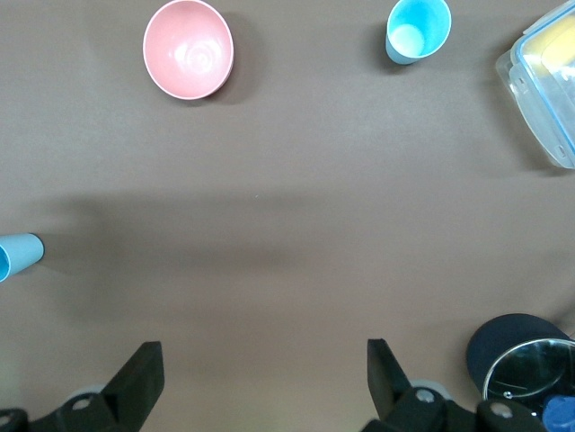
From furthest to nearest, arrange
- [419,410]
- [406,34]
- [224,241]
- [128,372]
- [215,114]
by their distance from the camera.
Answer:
[224,241] > [215,114] > [406,34] > [128,372] > [419,410]

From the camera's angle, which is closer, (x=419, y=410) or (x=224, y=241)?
(x=419, y=410)

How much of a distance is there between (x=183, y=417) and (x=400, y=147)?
25.49 inches

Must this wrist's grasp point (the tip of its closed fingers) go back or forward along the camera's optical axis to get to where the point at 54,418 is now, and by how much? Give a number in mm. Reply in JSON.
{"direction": "back", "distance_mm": 65}

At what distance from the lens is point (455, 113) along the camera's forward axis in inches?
20.19

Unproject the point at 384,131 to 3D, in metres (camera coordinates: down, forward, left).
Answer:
(-0.130, 0.530, -0.146)

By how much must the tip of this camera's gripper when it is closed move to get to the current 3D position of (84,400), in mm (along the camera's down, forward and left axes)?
(-5, -60, 51)

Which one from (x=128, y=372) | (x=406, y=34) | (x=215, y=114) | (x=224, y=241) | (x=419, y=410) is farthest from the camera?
(x=224, y=241)

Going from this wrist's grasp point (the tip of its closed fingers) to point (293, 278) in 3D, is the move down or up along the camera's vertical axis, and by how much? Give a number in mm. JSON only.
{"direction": "down", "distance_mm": 45}

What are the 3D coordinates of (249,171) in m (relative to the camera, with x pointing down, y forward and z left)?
(-0.075, 0.568, 0.066)

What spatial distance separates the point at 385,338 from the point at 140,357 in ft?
1.773

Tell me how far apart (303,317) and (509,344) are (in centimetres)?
31.5

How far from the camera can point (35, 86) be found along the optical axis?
582mm

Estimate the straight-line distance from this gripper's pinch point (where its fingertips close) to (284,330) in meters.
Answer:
0.476

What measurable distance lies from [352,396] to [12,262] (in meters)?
0.623

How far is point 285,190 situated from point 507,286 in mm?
390

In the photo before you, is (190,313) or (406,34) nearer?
(406,34)

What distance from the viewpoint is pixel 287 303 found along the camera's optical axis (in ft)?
1.990

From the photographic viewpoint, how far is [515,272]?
0.549 metres

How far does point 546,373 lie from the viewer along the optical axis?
54.2 centimetres

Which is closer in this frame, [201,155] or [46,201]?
[201,155]

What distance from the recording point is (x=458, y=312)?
0.573m

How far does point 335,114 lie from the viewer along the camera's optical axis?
53.4cm

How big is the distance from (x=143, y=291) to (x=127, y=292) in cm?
3.3

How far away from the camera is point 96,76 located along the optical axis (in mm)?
567

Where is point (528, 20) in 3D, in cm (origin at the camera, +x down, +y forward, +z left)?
(-27.3, 47.7, -33.1)

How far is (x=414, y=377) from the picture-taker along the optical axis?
0.607 m
